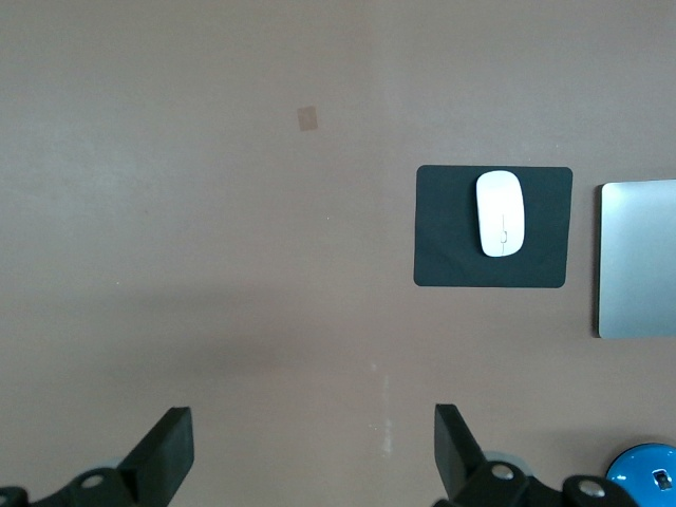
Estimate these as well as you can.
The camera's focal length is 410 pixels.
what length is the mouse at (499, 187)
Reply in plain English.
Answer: Taking its longest dimension, the mouse at (499, 187) measures about 4.4 inches.
